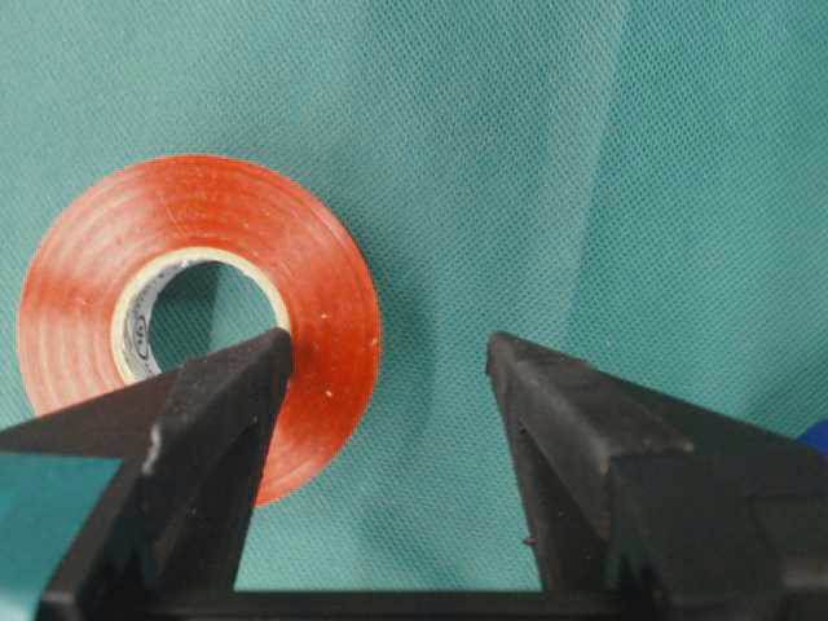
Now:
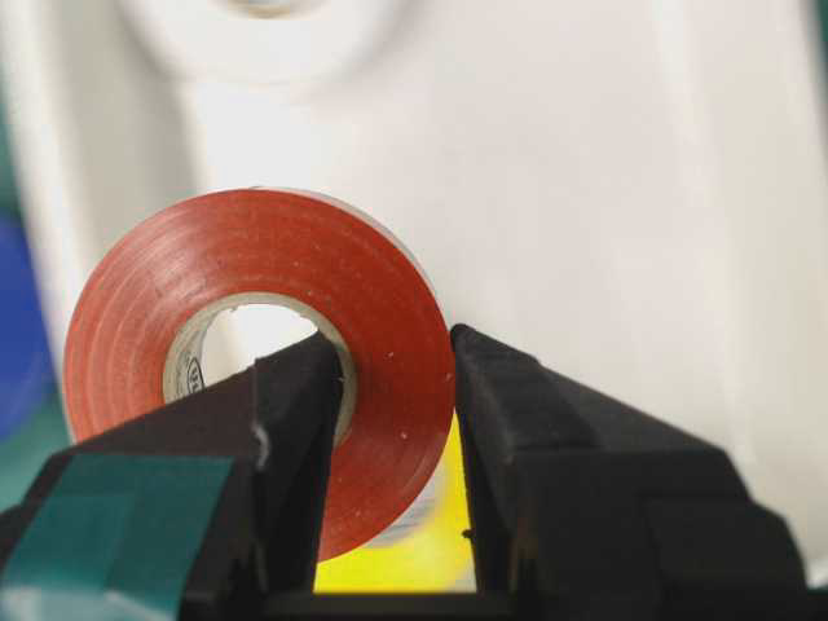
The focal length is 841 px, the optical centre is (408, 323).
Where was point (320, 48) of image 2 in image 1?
out of view
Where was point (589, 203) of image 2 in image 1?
out of view
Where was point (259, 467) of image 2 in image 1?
on the gripper
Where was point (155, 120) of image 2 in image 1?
out of view
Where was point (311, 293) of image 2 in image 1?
moved
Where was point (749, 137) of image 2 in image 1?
out of view
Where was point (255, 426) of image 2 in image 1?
on the gripper
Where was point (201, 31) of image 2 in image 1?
out of view
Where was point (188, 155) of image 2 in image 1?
out of view
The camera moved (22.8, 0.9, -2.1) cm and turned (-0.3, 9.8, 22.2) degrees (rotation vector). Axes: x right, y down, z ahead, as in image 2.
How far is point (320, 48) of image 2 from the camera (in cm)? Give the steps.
In image 1: out of view, so can't triangulate
Estimated depth ≈ 23.9 cm
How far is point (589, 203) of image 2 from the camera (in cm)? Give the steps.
In image 1: out of view, so can't triangulate
Estimated depth ≈ 27.8 cm
